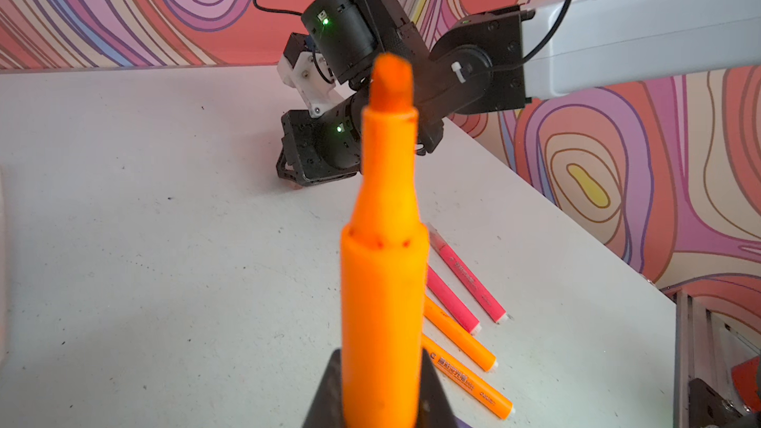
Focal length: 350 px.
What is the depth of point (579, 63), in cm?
23.1
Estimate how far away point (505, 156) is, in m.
0.751
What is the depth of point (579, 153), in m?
0.658
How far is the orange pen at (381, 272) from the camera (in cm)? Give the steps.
Physical size ≈ 1.4 cm
Endpoints: (341, 272), (426, 273)
Size in pixels = sqrt((426 - 341)^2 + (273 - 272)^2) = 85 px
Depth = focal length * physical size / size in pixels = 350 * 1.4 / 85 = 5.8 cm
